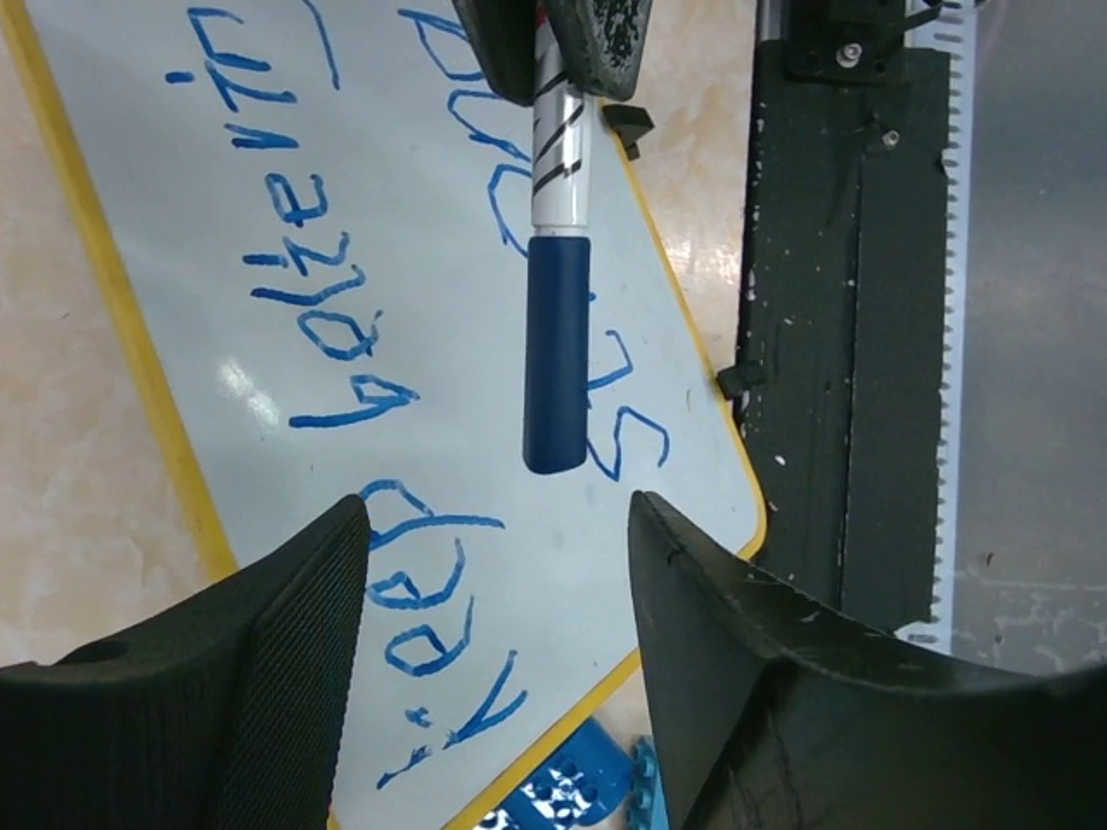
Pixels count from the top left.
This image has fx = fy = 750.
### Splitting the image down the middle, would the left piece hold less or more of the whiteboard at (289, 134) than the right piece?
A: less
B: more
B

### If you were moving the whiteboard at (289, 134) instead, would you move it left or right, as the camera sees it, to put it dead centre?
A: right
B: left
A

